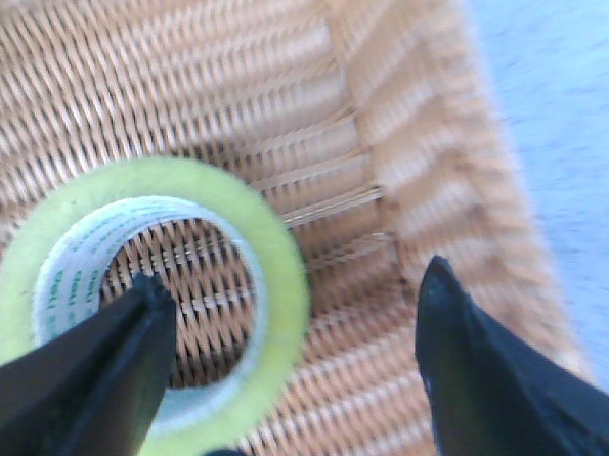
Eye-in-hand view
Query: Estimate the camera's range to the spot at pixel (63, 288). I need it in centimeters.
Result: 19 centimeters
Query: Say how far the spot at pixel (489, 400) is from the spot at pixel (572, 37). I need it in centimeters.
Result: 23 centimeters
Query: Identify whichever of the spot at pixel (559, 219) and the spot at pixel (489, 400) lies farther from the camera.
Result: The spot at pixel (559, 219)
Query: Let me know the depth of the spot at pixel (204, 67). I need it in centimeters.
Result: 24 centimeters
